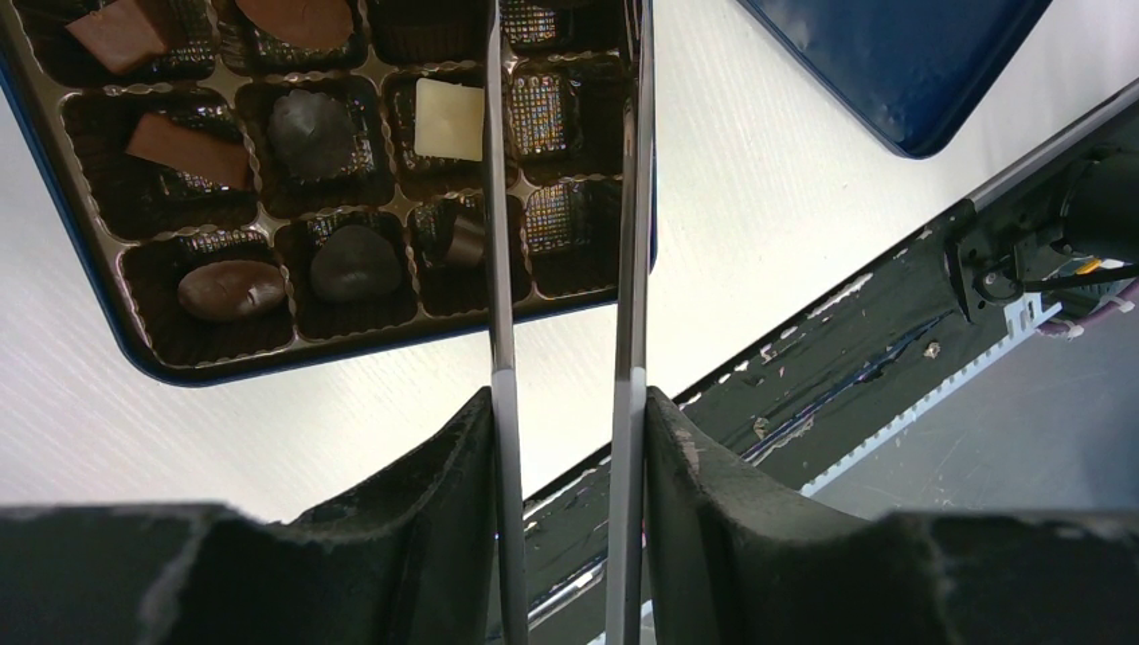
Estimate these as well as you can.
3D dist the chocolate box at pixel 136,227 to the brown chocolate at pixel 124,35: 2.2 in
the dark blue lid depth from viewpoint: 11.7 in
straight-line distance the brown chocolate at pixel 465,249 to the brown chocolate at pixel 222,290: 3.5 in
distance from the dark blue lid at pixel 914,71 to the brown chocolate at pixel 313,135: 11.4 in
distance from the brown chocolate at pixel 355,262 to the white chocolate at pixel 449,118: 2.6 in
